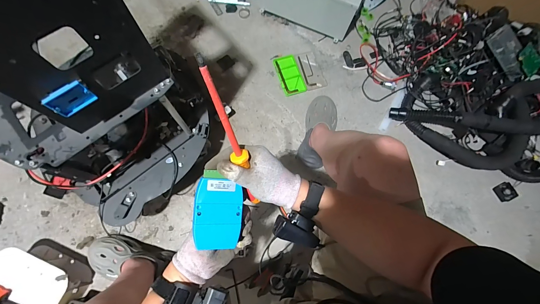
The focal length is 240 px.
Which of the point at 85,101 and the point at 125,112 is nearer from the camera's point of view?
the point at 85,101

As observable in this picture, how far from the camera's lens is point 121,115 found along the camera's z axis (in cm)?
53.5

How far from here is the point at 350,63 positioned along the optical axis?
1.073 metres

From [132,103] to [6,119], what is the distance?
0.266 m

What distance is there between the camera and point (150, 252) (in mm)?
764

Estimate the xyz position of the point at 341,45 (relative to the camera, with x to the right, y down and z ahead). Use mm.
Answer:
(324, -481, 1095)

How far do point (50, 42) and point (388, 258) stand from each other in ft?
4.687

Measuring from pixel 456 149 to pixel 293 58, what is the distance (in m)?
0.743

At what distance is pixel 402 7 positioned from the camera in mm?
1146

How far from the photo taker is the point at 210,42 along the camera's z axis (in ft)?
3.576

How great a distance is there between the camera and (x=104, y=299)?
0.509 meters

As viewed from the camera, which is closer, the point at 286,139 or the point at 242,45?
the point at 286,139

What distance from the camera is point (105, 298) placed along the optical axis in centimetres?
51.2

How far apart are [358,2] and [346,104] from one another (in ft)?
1.257

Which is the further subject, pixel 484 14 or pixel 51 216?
pixel 484 14

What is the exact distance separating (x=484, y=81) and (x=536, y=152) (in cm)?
38.4

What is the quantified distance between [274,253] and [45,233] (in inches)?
31.43

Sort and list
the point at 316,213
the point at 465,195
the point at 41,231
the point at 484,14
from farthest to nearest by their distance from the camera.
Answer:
the point at 484,14 → the point at 465,195 → the point at 41,231 → the point at 316,213

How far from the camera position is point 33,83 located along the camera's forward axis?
38.4 centimetres

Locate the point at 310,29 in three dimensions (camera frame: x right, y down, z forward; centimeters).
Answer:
(18.9, -57.1, 112.7)

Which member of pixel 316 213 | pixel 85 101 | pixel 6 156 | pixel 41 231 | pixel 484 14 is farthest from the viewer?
pixel 484 14

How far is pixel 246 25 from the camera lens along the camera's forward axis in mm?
1111

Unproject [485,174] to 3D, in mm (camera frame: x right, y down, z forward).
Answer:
(831, 85, 929)
